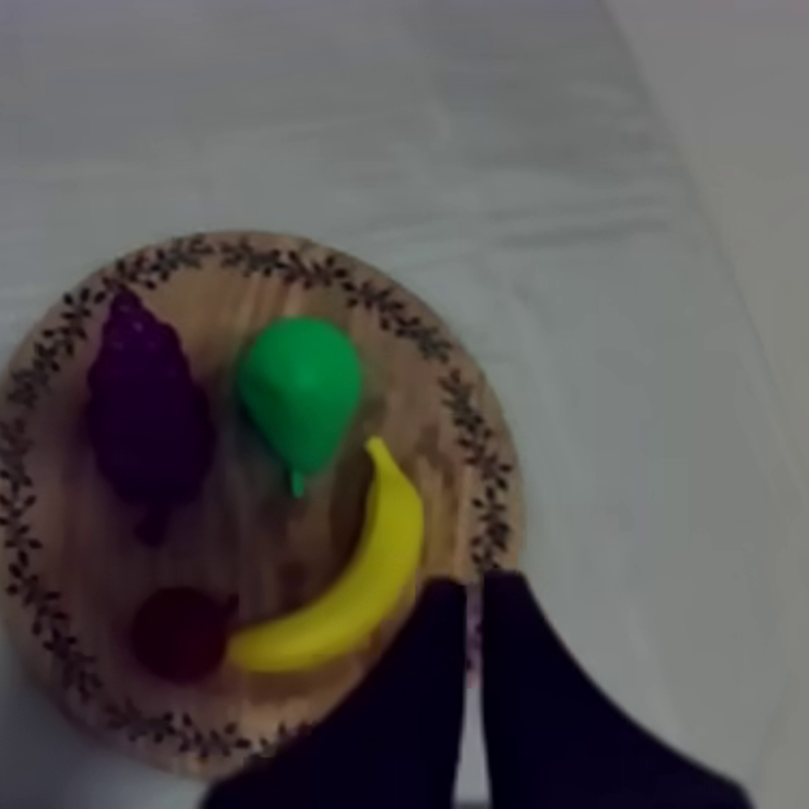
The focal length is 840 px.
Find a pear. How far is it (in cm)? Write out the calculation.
Position in the image: (300, 375)
Endpoints: (269, 326), (337, 444)
Size in the image = sqrt((337 - 269)**2 + (444 - 326)**2) = 136 px
True size ~ 7.0 cm
Distance = focal length * true size / size in the image = 840 * 7.0 / 136 = 43.2 cm
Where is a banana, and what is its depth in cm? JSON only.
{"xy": [295, 642], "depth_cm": 38.9}
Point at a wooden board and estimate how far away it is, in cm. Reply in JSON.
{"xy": [254, 549], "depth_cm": 42.6}
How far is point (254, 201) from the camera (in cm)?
48.2
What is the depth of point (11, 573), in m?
0.36
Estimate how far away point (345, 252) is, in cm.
50.0
